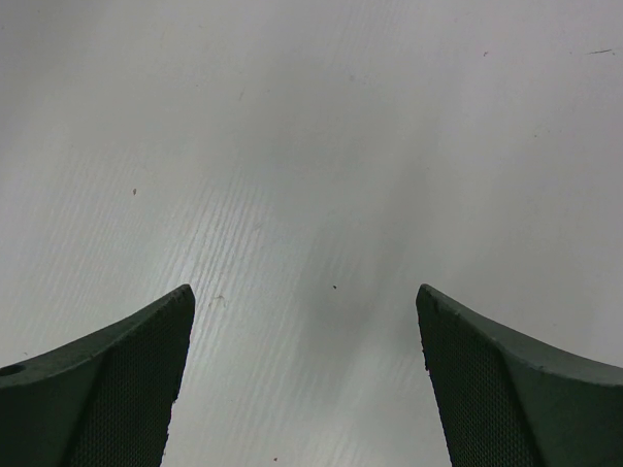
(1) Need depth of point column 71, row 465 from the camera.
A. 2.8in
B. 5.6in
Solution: A. 2.8in
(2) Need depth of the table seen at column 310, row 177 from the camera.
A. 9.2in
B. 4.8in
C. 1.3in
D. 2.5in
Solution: A. 9.2in
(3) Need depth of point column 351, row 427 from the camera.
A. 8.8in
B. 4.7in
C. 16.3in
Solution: A. 8.8in
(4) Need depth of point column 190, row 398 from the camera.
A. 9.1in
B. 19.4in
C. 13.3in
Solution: A. 9.1in
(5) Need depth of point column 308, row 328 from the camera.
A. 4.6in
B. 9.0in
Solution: B. 9.0in
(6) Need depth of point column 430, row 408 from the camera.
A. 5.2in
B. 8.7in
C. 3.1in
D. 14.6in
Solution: B. 8.7in
